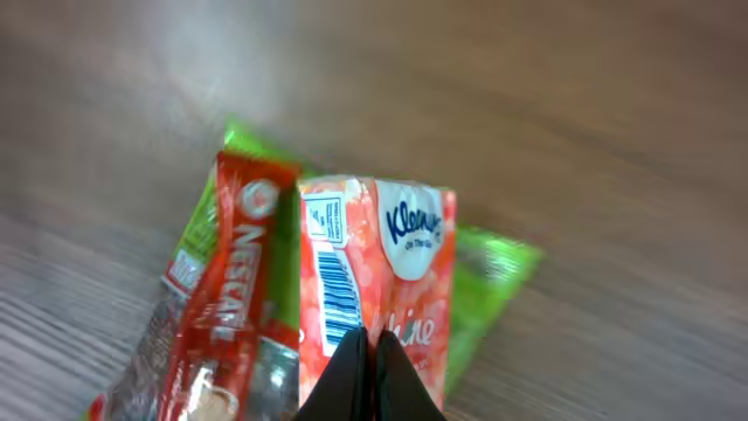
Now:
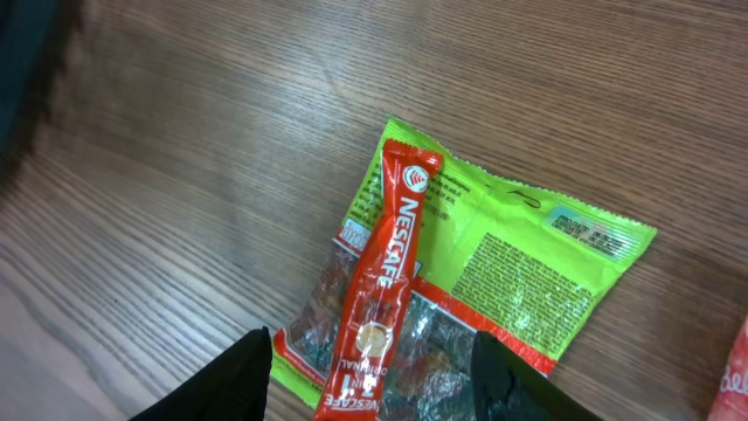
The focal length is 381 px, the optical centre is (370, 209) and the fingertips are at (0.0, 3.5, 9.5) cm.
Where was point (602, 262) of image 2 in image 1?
[485, 289]
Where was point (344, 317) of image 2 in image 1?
[168, 386]
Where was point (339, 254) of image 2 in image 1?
[168, 298]
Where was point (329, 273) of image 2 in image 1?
[157, 321]
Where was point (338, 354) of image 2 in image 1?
out of view
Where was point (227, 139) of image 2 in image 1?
[27, 139]
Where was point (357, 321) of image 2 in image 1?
[185, 389]
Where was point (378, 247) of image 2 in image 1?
[211, 292]
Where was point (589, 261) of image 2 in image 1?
[469, 290]
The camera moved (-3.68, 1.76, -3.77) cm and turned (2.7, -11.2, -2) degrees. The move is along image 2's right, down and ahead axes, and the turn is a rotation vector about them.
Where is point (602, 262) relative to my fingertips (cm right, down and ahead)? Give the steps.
In image 1: (485, 289)
Lens distortion: small
With the camera's turn undone = (485, 289) rotated by (-2.7, 11.2, 2) degrees = (571, 321)
Shift in y = 321 - 262 = 59 px
Pixels from centre = 321 - 209 = 112 px
Depth = (focal length * move down - pixels from centre * move ahead) / shift = (381 * 1.76 - 112 * (-3.77)) / 59 = (670.56 - (-422.24)) / 59 = 1092.8 / 59 = 18.5 cm
Right of the camera = (x - centre x) * depth / focal length = (602 - 370) * 18.5 / 381 = 11.3 cm
Down from the camera = (y - centre y) * depth / focal length = (262 - 209) * 18.5 / 381 = 2.6 cm
From the fingertips = (right, down, depth) - fingertips = (11.3, 2.6, 18.5) - (0.0, 3.5, 9.5) = (11.3, -0.9, 9.0) cm
Between the fingers? no
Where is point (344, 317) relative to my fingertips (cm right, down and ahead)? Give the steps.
In image 1: (168, 386)
Lens distortion: small
With the camera's turn undone = (168, 386) rotated by (-2.7, 11.2, 2) degrees = (246, 387)
Shift in x = 246 - 344 = -98 px
Pixels from centre = 246 - 370 = -124 px
Depth = (focal length * move right - pixels from centre * move ahead) / shift = (381 * (-3.68) - (-124) * (-3.77)) / (-98) = (-1402.08 - 467.48) / (-98) = -1869.56 / (-98) = 19.1 cm
Right of the camera = (x - centre x) * depth / focal length = (344 - 370) * 19.1 / 381 = -1.3 cm
Down from the camera = (y - centre y) * depth / focal length = (317 - 209) * 19.1 / 381 = 5.4 cm
From the fingertips = (right, down, depth) - fingertips = (-1.3, 5.4, 19.1) - (0.0, 3.5, 9.5) = (-1.3, 1.9, 9.6) cm
Between the fingers? no
